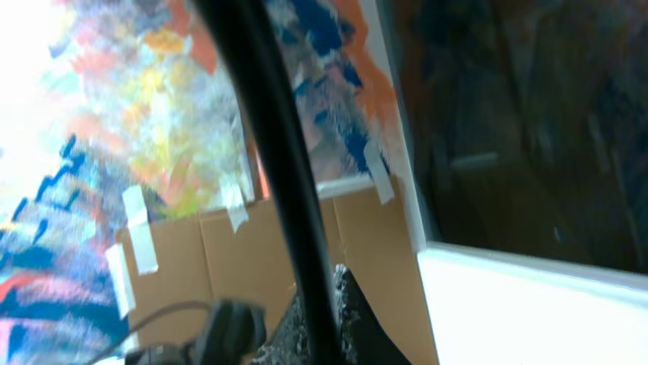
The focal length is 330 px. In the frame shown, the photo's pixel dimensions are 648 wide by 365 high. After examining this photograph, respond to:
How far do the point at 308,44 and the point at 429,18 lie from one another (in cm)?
45.9

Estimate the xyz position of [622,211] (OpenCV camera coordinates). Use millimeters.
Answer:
(1135, 114, 1227)

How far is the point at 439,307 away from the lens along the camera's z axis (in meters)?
0.95

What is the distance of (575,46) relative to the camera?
50.72 inches

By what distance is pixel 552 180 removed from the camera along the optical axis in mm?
1180

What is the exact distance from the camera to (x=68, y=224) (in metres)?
0.86

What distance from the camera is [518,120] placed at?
1.19 m

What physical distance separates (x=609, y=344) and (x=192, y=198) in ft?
3.07

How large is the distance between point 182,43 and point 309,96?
412 millimetres

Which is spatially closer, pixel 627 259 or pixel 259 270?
pixel 259 270

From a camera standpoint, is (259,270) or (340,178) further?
(340,178)

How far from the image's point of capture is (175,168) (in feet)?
3.07

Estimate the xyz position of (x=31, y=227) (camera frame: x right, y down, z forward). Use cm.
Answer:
(-74.6, 12.0, 84.0)

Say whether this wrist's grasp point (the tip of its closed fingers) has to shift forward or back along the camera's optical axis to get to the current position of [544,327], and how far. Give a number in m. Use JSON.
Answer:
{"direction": "forward", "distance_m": 0.508}

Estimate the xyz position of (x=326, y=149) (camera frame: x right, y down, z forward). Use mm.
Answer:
(17, -98, 1032)

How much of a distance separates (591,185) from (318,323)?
5.019 ft

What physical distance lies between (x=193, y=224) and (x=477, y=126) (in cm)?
98.2

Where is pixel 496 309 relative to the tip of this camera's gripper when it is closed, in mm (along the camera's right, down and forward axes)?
(389, 250, 627)

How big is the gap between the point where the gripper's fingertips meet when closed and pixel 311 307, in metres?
0.02

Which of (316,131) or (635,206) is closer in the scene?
(316,131)

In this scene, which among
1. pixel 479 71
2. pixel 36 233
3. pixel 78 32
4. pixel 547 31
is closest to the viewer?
pixel 36 233

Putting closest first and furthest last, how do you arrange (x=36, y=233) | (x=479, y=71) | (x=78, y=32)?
(x=36, y=233), (x=78, y=32), (x=479, y=71)

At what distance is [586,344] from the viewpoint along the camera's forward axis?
0.52m

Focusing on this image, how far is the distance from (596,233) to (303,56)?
1.23 meters

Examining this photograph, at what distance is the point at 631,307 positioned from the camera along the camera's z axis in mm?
456

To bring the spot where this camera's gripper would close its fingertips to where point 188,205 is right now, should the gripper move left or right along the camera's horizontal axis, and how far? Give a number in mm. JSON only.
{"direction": "left", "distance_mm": 375}

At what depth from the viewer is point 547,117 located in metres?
1.21
